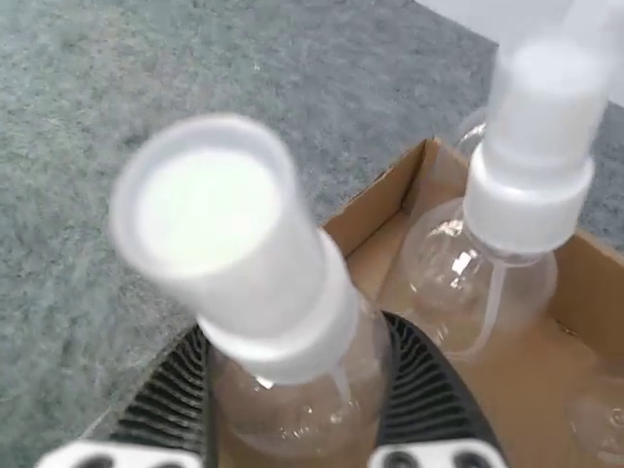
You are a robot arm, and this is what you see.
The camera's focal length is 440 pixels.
Prompt: How far does the camera sit from the spot at (587,430)?
Response: 23.9 cm

Prompt: What distance separates the spot at (38,221) from the spot at (565,361)?
Response: 32.6 cm

Prompt: What distance separates the spot at (524,398) from the spot at (34,235)?
Response: 30.0 cm

Prompt: If I'm looking through this camera, how far away is the spot at (38,221)?
Response: 27.0 cm

Prompt: Does the camera see the spot at (524,398) from a shorter distance than the spot at (129,443)?
Response: No

Prompt: How far is the spot at (34,235) from where the picture was taken?
Response: 26.5 cm

Prompt: The spot at (36,411) or the spot at (565,361), farther from camera?
Response: The spot at (565,361)

Prompt: The spot at (587,430) and the spot at (36,411): distance?
Response: 28.7 cm

